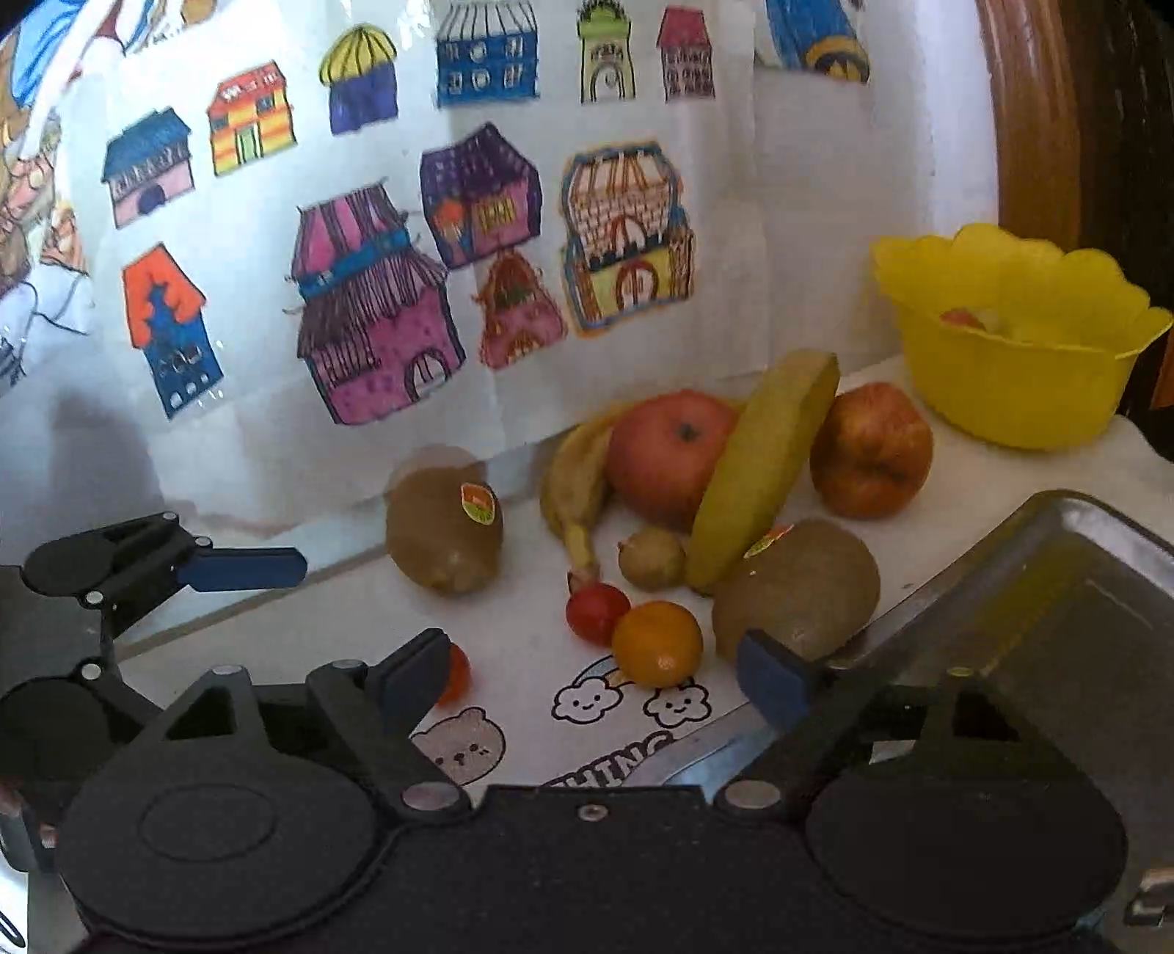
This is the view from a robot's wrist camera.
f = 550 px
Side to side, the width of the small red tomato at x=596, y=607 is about 2 cm.
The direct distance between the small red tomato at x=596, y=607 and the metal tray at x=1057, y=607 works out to 21 cm.
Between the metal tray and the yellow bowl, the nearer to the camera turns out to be the metal tray.
